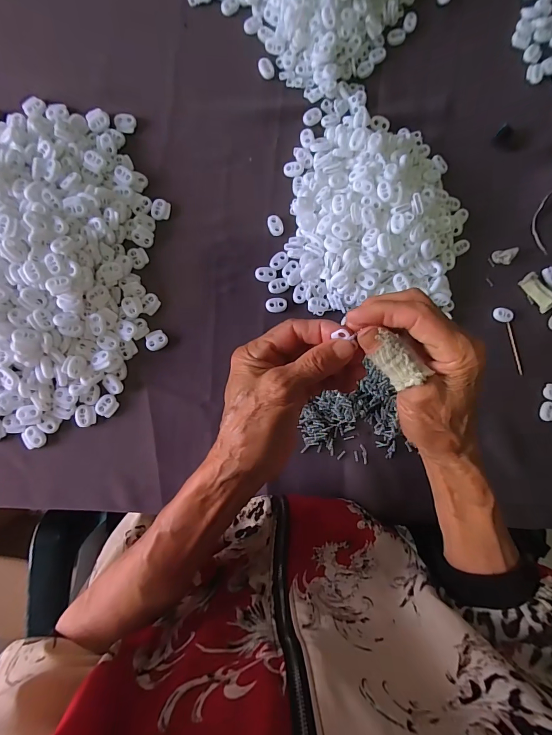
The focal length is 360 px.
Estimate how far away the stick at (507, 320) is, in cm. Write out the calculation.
Edges: (493, 309), (523, 374)
True span ≈ 8.3 cm
Span in pixels = √((523 − 493)² + (374 − 309)²) = 72 px
Distance from the camera = focal length × true span ÷ span in pixels = 360 × 8.3 ÷ 72 = 41.5 cm
